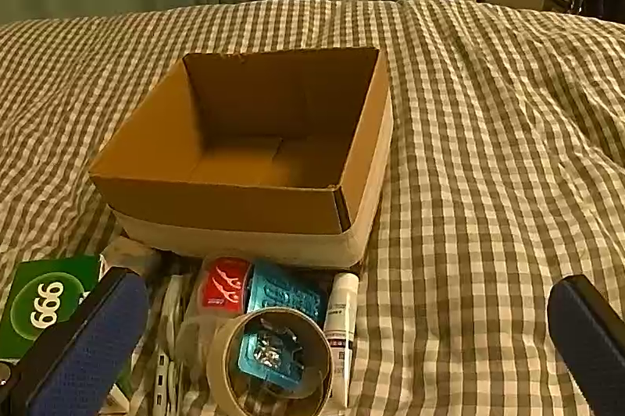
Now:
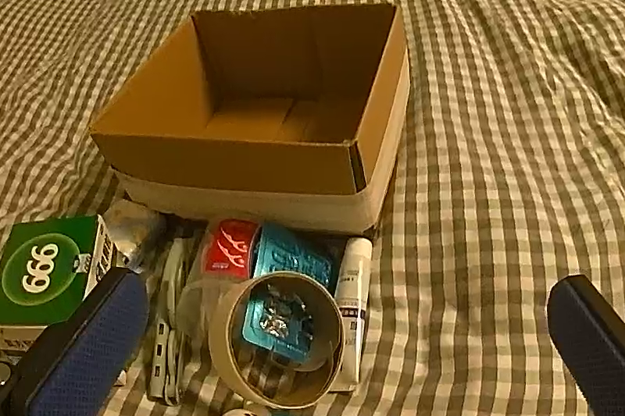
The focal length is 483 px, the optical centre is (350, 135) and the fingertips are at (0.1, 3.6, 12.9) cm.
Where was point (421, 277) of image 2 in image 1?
[405, 309]
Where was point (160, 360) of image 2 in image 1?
[161, 390]
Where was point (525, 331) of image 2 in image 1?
[504, 357]
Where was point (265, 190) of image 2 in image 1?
[256, 230]
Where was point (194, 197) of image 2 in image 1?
[188, 236]
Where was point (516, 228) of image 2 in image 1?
[495, 260]
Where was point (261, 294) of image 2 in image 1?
[254, 328]
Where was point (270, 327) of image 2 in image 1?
[264, 358]
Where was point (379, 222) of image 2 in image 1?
[364, 257]
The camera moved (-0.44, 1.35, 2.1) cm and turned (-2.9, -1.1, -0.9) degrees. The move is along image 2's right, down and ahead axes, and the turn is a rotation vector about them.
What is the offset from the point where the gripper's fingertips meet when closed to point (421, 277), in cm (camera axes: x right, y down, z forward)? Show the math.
In image 1: (405, 309)
Lens distortion: small
Without the rotation = (405, 309) rotated by (2.9, 1.1, 0.9) degrees = (411, 283)
Shift in x = 411 - 421 = -10 px
Pixels from centre = 411 - 350 = 61 px
Depth = (focal length × move right - pixels from centre × move ahead) / shift = (483 × (-0.44) - 61 × 2.1) / (-10) = (-212.52 - 128.1) / (-10) = -340.62 / (-10) = 34.1 cm
Right of the camera ≈ 5.2 cm
Down from the camera ≈ 10.4 cm
Offset = (right, down, depth) - fingertips = (5.2, 10.4, 34.1) - (0.1, 3.6, 12.9) = (5.1, 6.8, 21.2) cm
Would the fingertips close on that exact spot? no
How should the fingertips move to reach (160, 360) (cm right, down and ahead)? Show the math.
In image 1: (161, 390)
Lens distortion: too large to triangulate
Depth by eye ≈ 27.2 cm
Right of the camera ≈ -12.3 cm
Down from the camera ≈ 14.7 cm
Offset = (right, down, depth) - fingertips = (-12.3, 14.7, 27.2) - (0.1, 3.6, 12.9) = (-12.4, 11.1, 14.3) cm
Would the fingertips close on that exact spot? no
